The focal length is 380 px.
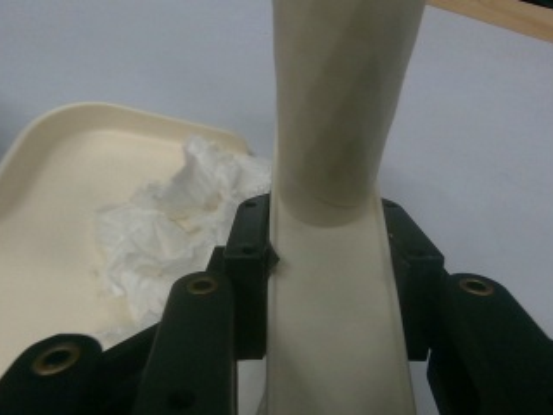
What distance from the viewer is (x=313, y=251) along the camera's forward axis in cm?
8.5

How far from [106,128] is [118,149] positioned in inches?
0.57

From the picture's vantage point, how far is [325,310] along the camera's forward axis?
0.075 meters

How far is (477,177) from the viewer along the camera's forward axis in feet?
0.681

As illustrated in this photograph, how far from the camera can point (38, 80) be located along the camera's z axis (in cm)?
24.8

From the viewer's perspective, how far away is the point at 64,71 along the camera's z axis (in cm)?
25.3

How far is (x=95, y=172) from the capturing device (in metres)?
0.197

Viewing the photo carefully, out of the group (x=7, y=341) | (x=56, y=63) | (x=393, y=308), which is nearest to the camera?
(x=393, y=308)

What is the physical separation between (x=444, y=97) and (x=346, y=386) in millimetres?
229

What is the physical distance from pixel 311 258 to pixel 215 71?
20.9 centimetres

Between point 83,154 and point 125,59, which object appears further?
point 125,59

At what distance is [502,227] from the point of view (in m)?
0.190

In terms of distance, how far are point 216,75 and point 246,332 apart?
21.2cm

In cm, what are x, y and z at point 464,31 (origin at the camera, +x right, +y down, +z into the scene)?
(14.5, -13.6, 28.8)

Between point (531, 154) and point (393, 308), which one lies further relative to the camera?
point (531, 154)

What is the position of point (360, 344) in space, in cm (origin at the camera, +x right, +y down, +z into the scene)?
(1.6, 2.6, 7.0)

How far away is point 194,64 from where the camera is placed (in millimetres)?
261

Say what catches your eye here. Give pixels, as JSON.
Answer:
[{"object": "brush", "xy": [336, 156]}]
